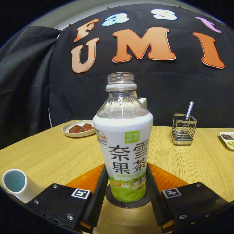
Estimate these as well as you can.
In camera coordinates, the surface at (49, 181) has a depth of 15.8 cm.
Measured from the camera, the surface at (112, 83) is 9.1 cm away.
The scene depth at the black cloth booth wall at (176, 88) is 42.2 cm.
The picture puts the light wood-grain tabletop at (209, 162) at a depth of 14.2 cm.
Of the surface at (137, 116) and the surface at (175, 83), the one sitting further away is the surface at (175, 83).
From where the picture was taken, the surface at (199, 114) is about 40.0 cm away.
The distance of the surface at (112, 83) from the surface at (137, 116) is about 4.0 cm.
